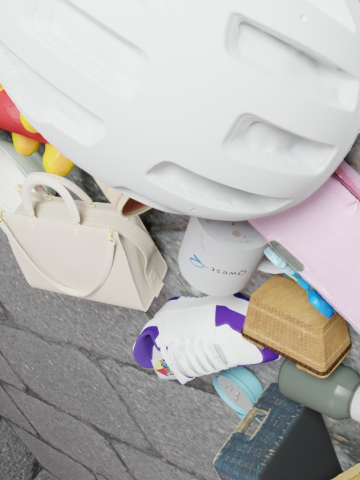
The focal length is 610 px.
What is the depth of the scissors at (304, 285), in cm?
58.3
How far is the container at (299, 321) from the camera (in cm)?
65.7
